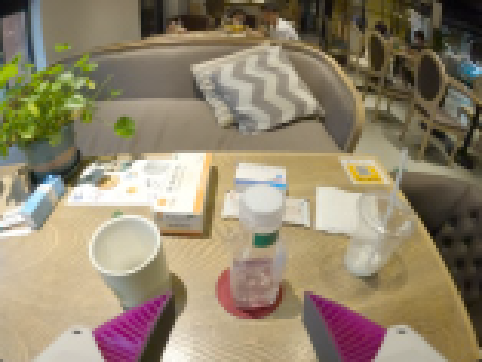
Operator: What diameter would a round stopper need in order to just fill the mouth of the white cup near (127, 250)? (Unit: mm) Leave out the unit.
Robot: 78
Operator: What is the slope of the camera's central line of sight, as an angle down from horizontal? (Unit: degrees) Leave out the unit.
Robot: 38
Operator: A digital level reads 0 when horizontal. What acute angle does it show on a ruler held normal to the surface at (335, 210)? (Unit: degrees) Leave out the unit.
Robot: 89
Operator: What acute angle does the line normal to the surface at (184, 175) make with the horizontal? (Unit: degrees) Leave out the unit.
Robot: 88
